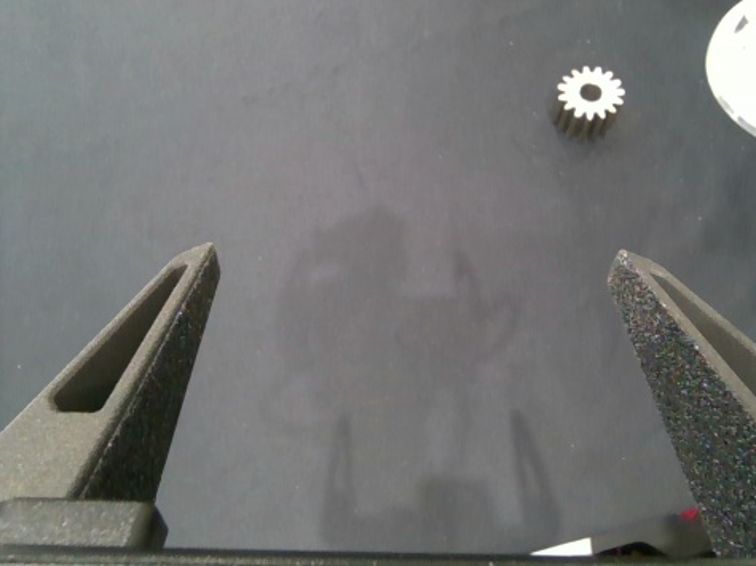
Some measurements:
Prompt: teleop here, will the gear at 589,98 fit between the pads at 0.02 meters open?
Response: nope

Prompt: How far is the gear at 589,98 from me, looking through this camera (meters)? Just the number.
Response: 0.350

